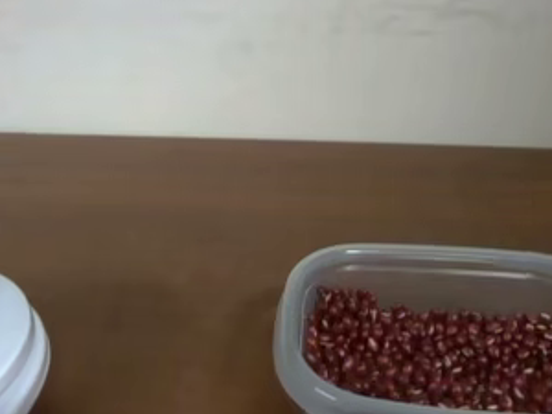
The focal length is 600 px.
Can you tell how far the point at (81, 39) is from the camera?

595 mm.

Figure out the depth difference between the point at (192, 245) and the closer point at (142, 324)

80 mm.

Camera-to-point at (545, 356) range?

292 mm.

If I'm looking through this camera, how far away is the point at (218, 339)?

361 mm.

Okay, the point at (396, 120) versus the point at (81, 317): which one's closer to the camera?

The point at (81, 317).

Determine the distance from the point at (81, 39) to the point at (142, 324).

348 mm.

